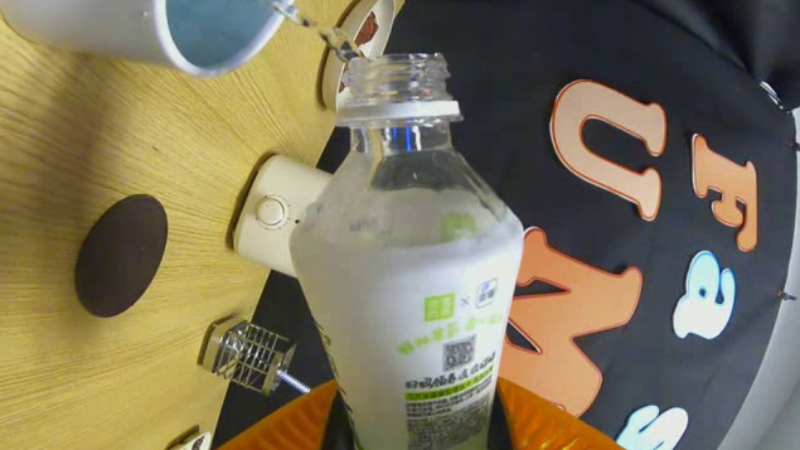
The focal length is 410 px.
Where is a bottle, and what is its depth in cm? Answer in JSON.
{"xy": [407, 235], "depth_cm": 8.4}
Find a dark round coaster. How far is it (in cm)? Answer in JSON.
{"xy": [122, 251], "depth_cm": 23.4}
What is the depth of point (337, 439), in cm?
10.1
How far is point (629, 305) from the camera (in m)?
0.745
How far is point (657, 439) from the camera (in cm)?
71.3
